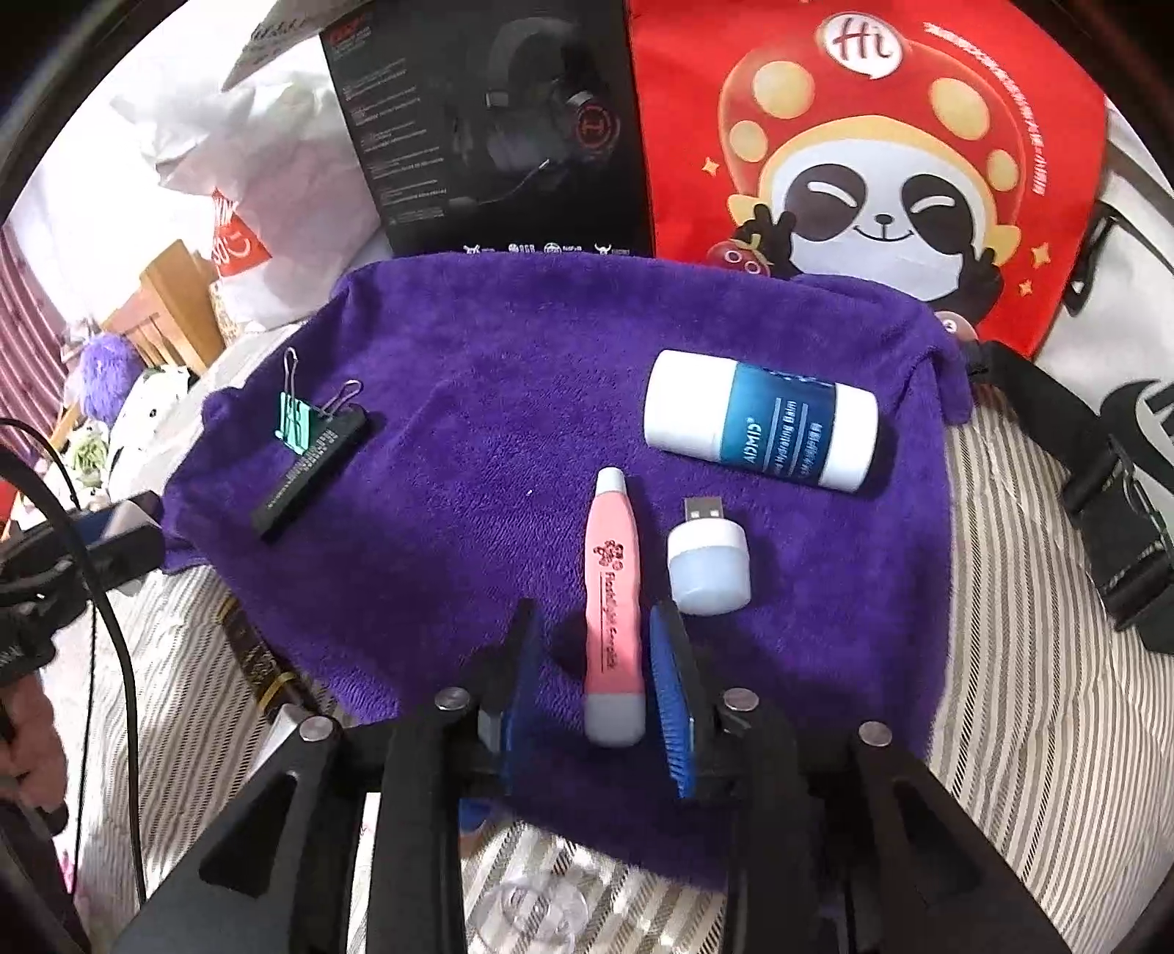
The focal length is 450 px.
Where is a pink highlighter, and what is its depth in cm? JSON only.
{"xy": [613, 690], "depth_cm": 10.8}
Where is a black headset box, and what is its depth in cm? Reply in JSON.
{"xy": [495, 127], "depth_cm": 18.6}
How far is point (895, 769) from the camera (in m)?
0.05
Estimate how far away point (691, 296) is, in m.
0.18
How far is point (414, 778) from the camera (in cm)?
5.5
